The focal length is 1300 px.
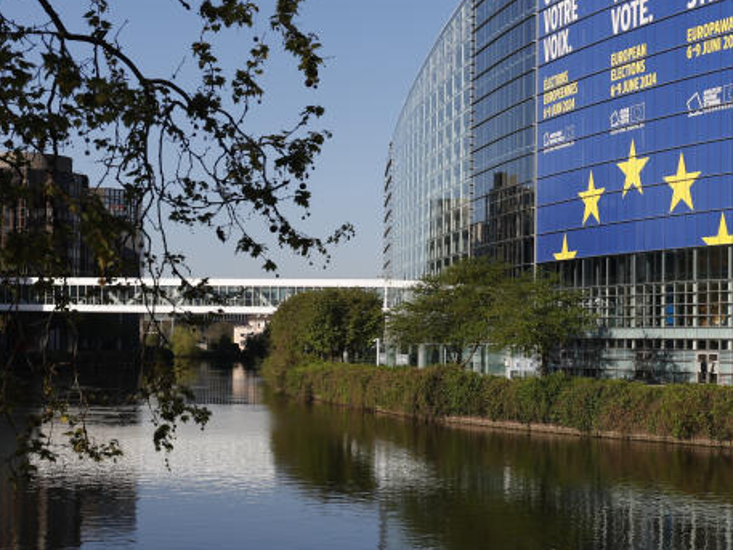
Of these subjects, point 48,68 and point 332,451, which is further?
point 332,451

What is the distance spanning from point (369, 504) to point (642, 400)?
31.7m

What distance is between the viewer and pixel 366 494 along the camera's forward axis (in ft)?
184

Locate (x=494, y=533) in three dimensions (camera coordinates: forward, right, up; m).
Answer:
(46.06, 4.46, -8.99)

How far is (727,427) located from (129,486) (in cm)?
3664

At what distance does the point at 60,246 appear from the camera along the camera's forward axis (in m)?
10.1

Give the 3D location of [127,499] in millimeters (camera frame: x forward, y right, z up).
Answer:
(52084, -9517, -8915)

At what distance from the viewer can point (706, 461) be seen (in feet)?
225

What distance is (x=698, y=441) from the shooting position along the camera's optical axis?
7693 cm

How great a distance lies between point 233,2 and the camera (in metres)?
10.5

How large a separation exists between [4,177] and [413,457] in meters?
61.6

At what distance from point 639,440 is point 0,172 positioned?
7282cm

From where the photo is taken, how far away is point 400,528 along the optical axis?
155ft

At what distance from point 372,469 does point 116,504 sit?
59.1ft

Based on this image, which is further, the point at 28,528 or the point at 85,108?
the point at 28,528

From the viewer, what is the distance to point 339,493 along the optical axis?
56517 mm

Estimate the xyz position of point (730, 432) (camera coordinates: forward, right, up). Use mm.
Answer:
(75557, 20804, -8958)

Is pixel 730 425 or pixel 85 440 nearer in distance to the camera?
pixel 85 440

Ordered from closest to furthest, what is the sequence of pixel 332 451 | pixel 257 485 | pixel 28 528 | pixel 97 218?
pixel 97 218
pixel 28 528
pixel 257 485
pixel 332 451

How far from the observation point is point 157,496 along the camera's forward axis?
53644mm

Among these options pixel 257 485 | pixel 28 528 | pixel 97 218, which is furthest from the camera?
pixel 257 485

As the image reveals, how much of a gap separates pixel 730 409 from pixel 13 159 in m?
69.8

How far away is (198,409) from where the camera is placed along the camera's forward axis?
1071 centimetres
